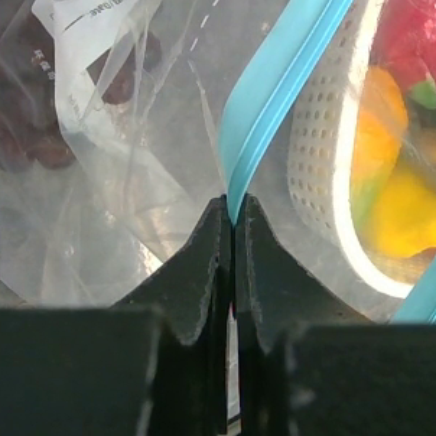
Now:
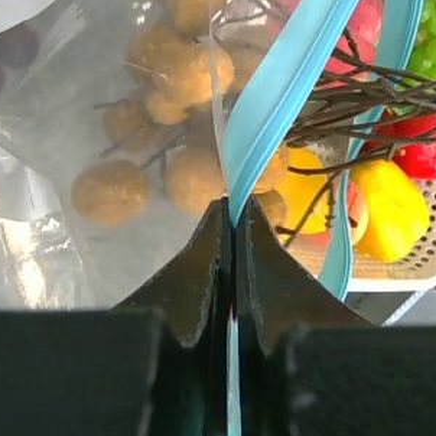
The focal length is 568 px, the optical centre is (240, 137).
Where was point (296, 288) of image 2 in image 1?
on the gripper
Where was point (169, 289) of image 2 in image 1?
on the gripper
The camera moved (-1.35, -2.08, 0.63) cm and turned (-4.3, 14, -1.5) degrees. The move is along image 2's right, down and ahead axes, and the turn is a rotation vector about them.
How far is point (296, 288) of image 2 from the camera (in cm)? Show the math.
Same point in image 1: it moves with the camera, so can't triangulate
Estimated depth ≈ 8.9 cm
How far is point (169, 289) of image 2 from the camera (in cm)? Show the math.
Same point in image 1: it moves with the camera, so can't triangulate
Estimated depth ≈ 8.8 cm
